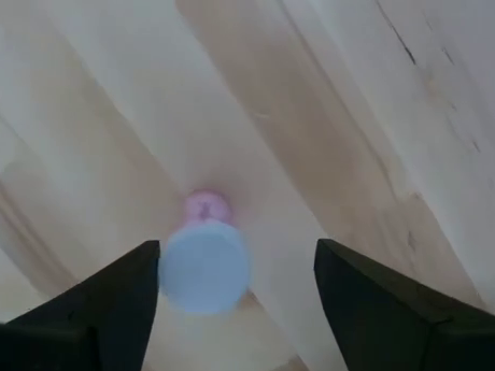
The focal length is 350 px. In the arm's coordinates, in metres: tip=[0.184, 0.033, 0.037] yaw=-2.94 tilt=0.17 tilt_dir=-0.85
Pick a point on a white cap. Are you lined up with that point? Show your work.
White cap: at (202, 264)
Going straight down, the gripper lands at: (239, 255)
Gap right in the picture ~ -0.011 m
Gap up in the picture ~ 0.003 m
Picture right, in the arm's axes = (cos(yaw), sin(yaw)) = (cos(-2.94), sin(-2.94)) = (-0.980, -0.200)
Picture up, in the arm's axes = (-sin(yaw), cos(yaw)) = (0.200, -0.980)
Move = gap right * picture right + gap up * picture up = -0.011 * (-0.980, -0.200) + 0.003 * (0.200, -0.980) = (0.011, -0.001) m
New position = tip + move = (0.184, 0.033) + (0.011, -0.001) = (0.195, 0.032) m
Length of the move = sqrt(0.011**2 + (-0.001)**2) = 0.011 m
Lined up (within 0.02 m)? 0.011 < 0.02, so yes
